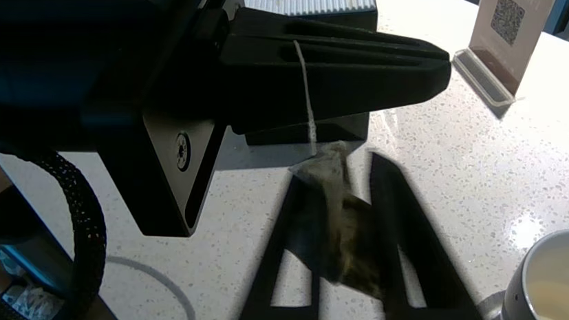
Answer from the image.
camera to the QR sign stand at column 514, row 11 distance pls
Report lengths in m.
It's about 0.456m away.

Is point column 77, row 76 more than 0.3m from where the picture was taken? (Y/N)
N.

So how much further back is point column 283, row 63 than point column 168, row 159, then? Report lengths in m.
0.023m farther.

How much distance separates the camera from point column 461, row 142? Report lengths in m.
The camera is 0.467m from point column 461, row 142.

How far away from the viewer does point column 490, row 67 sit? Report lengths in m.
I'd say 0.519m.

